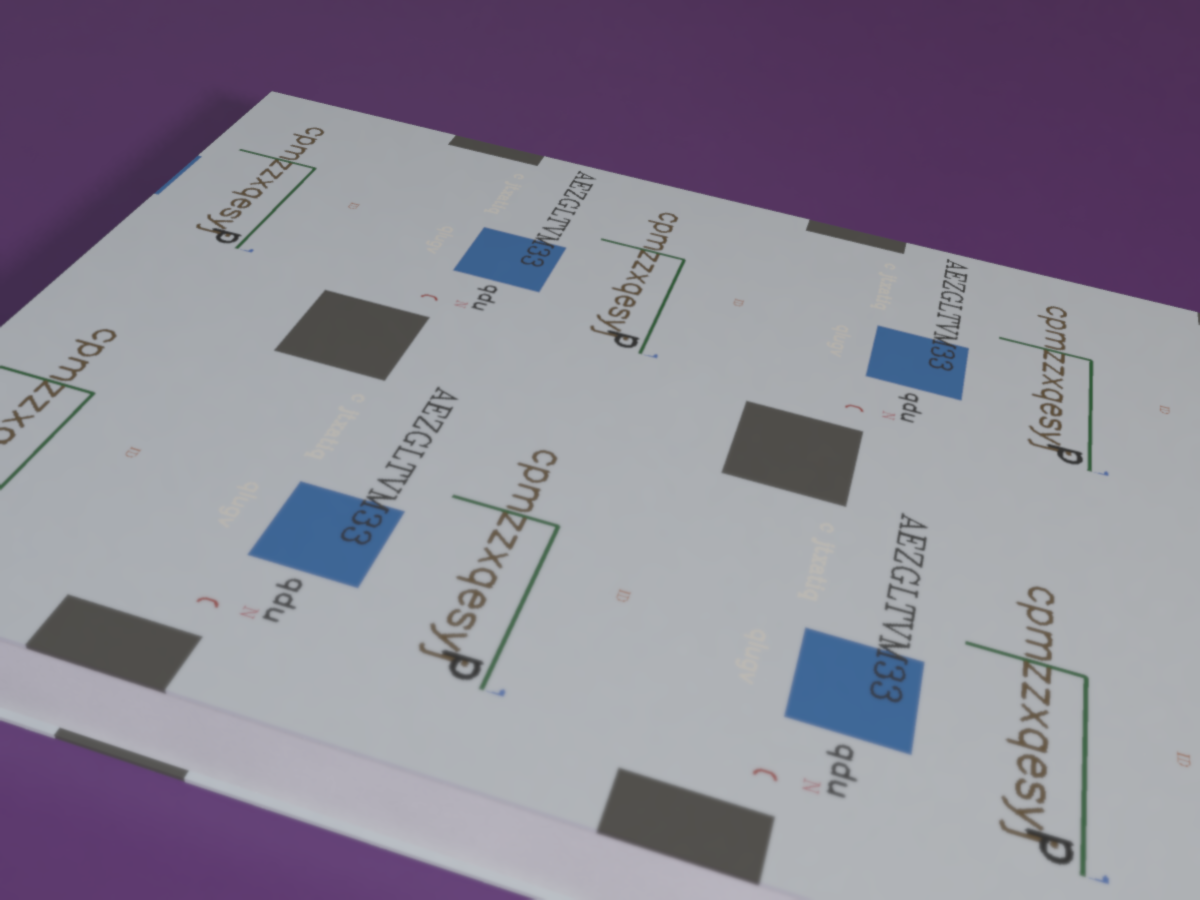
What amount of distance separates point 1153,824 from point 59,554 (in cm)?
16.8

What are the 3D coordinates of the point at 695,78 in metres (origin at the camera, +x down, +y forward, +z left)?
(-0.115, 0.398, -0.030)

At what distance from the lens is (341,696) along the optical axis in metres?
0.185

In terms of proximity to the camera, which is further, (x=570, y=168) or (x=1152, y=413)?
(x=570, y=168)

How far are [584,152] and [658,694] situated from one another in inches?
8.06

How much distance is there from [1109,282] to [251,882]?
0.843ft

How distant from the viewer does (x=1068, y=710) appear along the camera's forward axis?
0.643 feet

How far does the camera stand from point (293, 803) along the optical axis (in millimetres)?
196

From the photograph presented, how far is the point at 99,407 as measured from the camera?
0.226 metres

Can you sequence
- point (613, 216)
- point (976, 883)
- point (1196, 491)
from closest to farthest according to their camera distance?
point (976, 883), point (1196, 491), point (613, 216)

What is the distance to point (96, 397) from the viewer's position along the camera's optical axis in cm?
22.8

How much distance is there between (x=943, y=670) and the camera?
0.200 m

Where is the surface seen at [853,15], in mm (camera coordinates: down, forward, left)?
(-151, 446, -88)

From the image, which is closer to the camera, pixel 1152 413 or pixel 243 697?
pixel 243 697

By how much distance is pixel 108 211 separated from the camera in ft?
1.027

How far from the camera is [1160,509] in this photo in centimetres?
23.3

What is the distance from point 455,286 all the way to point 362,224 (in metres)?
0.030

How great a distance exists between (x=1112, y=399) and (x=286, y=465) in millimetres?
161

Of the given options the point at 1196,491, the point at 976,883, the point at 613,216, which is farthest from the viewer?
the point at 613,216

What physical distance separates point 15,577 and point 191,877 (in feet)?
0.174

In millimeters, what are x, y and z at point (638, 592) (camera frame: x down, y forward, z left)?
(23, 206, -6)

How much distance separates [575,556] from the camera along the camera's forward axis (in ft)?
0.690
